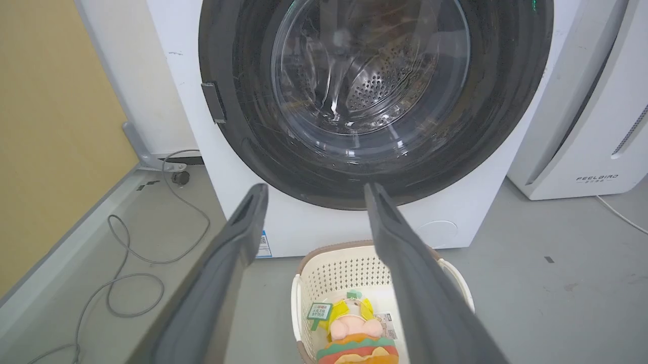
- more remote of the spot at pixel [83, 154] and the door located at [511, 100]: The spot at pixel [83, 154].
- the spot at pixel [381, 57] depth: 0.40 m.
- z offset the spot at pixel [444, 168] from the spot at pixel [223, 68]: 0.09 m.
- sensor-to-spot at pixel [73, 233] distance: 0.74 m.
